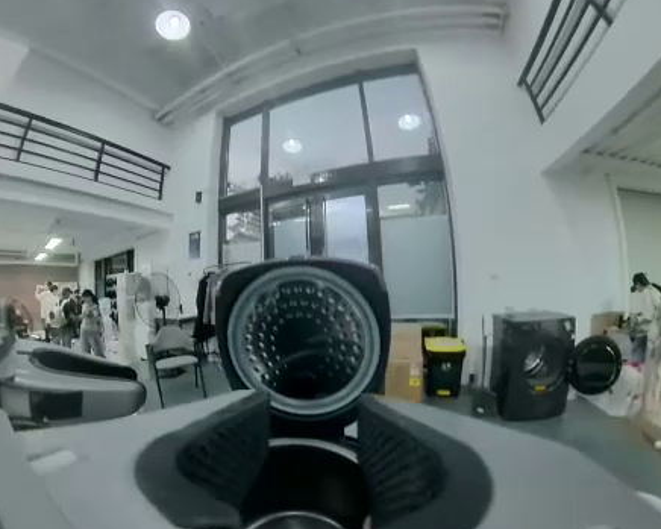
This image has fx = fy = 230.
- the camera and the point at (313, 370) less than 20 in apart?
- Yep
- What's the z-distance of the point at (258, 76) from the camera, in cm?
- 327.5 cm
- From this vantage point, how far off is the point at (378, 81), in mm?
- 3076 mm
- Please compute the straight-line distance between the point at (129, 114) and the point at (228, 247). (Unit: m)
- 3.327 m
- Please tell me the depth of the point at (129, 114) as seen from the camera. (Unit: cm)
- 301.1 cm
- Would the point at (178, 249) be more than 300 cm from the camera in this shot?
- Yep
